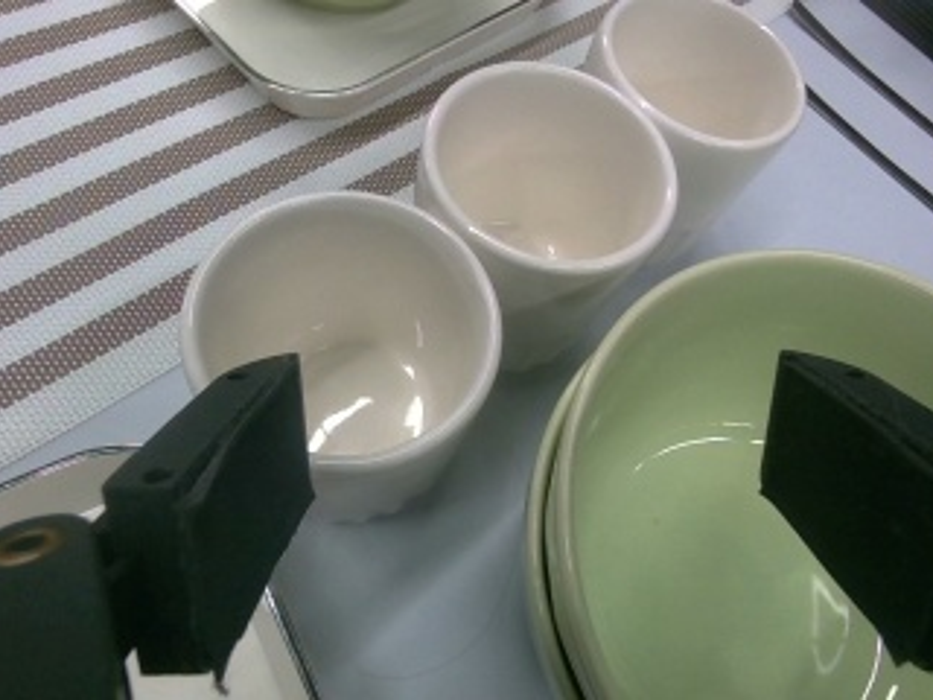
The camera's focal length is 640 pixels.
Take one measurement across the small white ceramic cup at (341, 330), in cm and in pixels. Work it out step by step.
Real size: about 6.3 cm
Opposite edges: (237, 228), (456, 442)
Apparent size = sqrt((456 - 237)^2 + (442 - 228)^2) = 306 px
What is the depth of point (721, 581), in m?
0.161
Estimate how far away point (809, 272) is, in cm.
13.7
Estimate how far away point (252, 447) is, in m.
0.077
